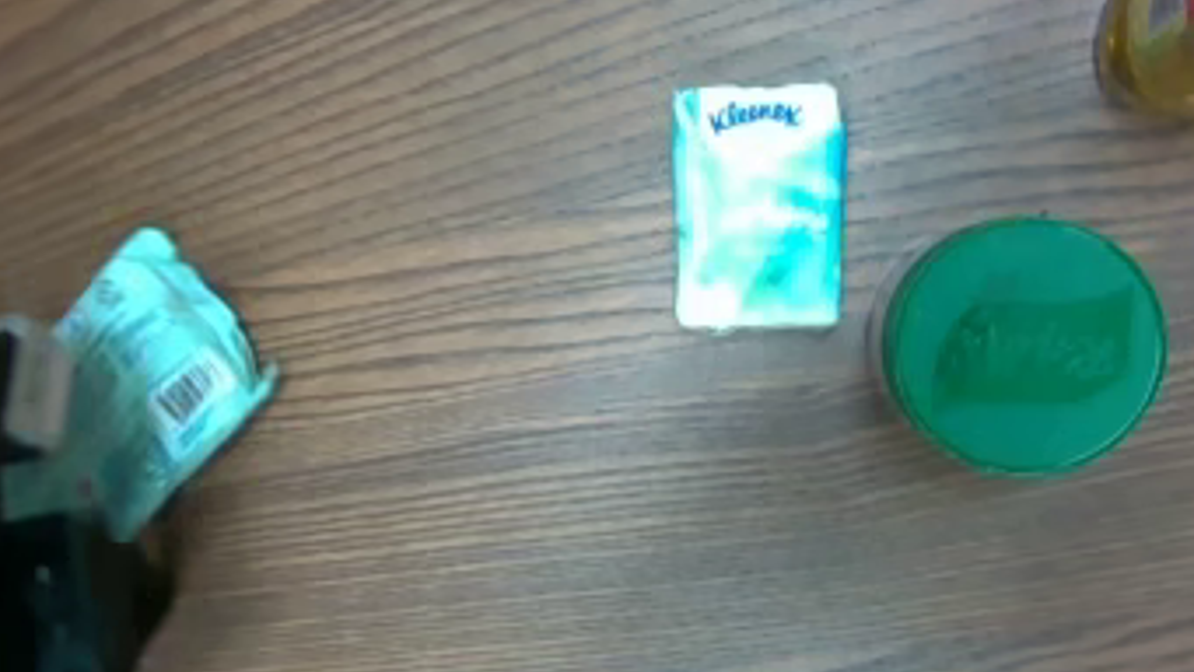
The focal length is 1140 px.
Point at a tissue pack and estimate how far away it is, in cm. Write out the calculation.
Pixel: (761, 204)
Edges: (758, 89), (758, 330)
Size in the image = 330 - 89 = 241 px
Physical size ≈ 7.4 cm
Distance = focal length · physical size / size in the image = 1140 · 7.4 / 241 = 35.0 cm
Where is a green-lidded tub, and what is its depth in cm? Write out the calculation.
Pixel: (1020, 348)
Edges: (877, 346), (1164, 346)
Size in the image = 1164 - 877 = 287 px
Physical size ≈ 6.8 cm
Distance = focal length · physical size / size in the image = 1140 · 6.8 / 287 = 27.0 cm
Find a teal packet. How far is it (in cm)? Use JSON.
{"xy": [155, 383], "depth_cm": 40.8}
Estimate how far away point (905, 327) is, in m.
0.288
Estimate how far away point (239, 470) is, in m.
0.424
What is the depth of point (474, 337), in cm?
40.1
